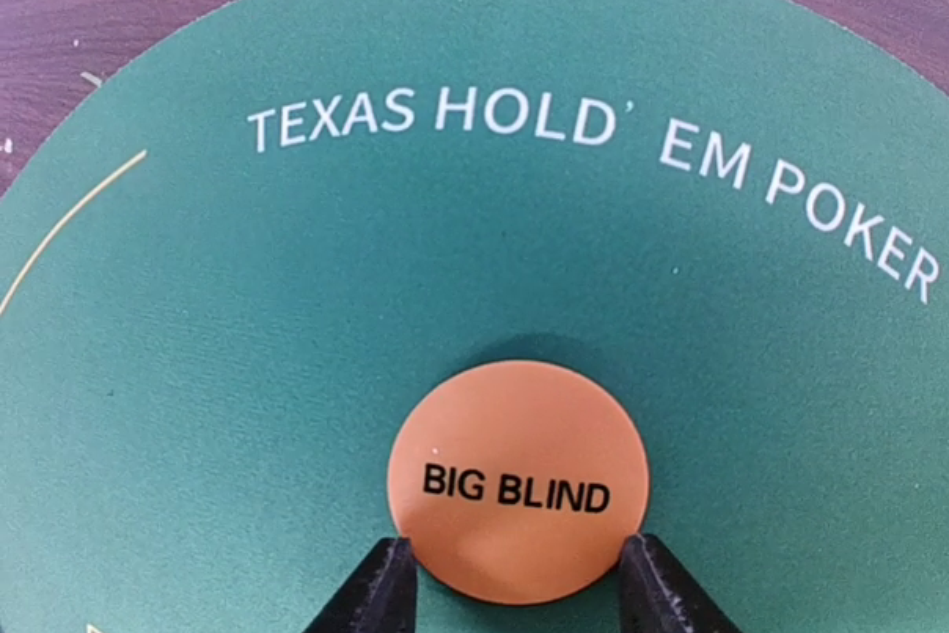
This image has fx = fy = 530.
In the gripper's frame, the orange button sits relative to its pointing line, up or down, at 1.7 cm up.
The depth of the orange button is 9.3 cm.
